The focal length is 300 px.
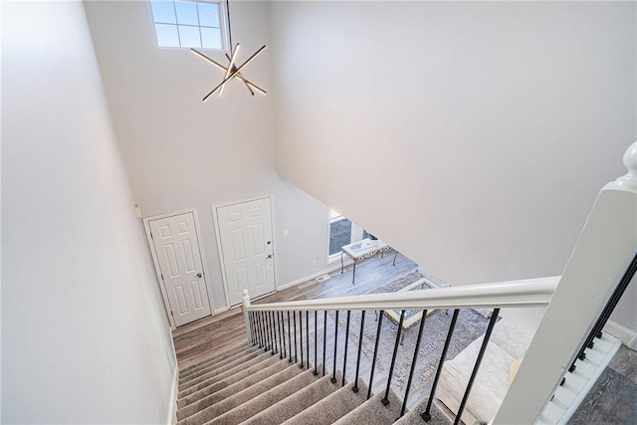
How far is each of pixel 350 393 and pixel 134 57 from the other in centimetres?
384

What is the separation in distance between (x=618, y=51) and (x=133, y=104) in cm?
404

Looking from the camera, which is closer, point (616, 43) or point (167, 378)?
point (616, 43)

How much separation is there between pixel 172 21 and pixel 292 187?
8.68 ft

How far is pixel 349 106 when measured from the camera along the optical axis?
2.88m

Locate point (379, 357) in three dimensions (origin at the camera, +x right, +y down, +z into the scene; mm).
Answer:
(826, 1961, 4008)

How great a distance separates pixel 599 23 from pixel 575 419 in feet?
5.26

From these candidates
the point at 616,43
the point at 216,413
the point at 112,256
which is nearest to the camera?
the point at 616,43

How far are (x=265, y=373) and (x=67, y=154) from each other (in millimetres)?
2221

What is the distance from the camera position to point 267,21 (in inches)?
150

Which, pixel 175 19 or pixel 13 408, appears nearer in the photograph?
pixel 13 408

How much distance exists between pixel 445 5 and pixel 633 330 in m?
1.97

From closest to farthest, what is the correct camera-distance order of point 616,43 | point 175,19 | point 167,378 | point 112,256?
point 616,43 < point 112,256 < point 167,378 < point 175,19

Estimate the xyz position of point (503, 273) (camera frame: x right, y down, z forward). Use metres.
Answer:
(1.23, 0.40, 1.97)

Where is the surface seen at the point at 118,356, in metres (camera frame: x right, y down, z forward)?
(-0.94, 0.68, 1.40)

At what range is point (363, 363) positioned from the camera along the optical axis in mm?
3885

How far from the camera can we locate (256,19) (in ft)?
12.3

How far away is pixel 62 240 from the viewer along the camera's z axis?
1056 mm

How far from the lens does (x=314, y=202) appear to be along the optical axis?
5281 mm

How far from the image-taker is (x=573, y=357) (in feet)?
1.97

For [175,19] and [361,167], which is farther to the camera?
[175,19]

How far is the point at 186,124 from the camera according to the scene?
3.75 meters

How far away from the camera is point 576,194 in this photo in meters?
1.54
